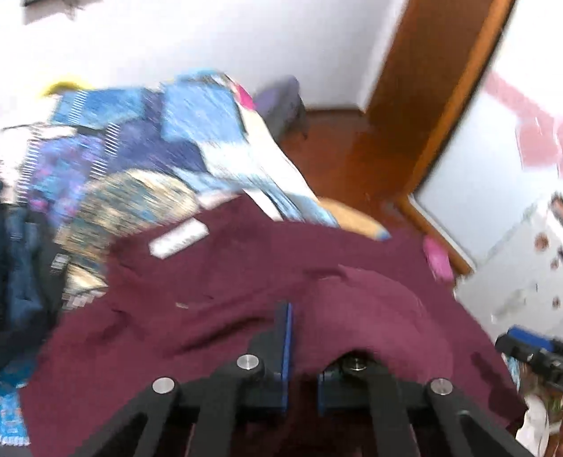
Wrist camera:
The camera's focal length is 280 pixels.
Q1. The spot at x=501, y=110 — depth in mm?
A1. 747

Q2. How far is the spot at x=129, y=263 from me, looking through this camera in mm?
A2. 255

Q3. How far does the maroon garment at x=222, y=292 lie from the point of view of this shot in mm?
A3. 256

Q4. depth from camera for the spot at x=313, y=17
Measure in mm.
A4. 1301

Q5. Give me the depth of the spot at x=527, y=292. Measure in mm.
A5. 580

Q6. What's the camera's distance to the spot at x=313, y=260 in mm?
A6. 291

